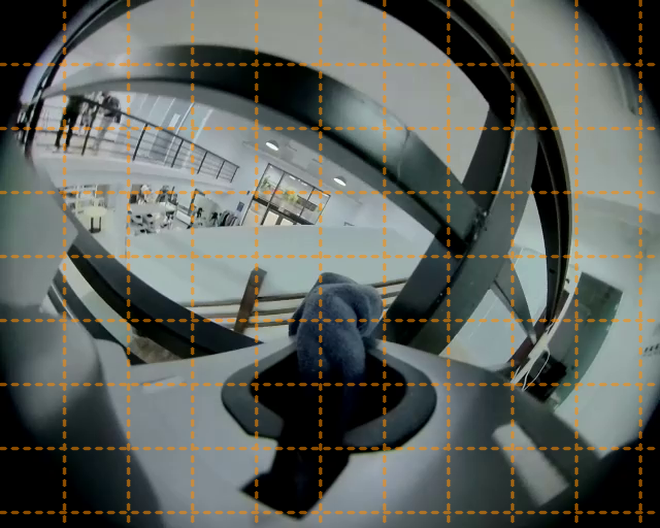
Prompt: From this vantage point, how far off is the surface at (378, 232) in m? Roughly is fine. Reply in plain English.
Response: It's roughly 1.6 m from the lens.

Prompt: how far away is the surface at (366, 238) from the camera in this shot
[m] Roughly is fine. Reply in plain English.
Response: It's 1.6 m away.

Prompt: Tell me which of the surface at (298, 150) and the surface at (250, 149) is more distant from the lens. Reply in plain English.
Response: It's the surface at (250, 149).

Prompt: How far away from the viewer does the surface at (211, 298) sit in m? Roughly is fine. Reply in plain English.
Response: That's 1.6 m.

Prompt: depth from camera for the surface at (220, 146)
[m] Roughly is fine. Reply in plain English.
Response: Its depth is about 4.2 m.

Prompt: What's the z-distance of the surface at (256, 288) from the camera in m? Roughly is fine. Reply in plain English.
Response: 1.5 m, roughly.

